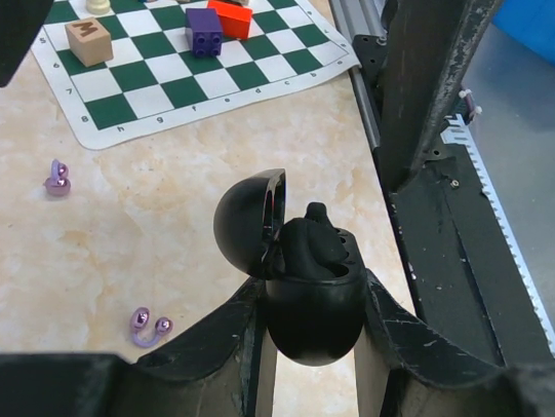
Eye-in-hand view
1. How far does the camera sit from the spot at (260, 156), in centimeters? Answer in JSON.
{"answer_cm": 43.9}
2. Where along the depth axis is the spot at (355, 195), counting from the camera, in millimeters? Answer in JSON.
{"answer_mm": 435}
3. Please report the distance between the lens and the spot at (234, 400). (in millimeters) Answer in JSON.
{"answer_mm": 87}
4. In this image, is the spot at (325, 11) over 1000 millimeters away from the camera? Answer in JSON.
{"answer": false}
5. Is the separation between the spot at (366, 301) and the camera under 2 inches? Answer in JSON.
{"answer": false}
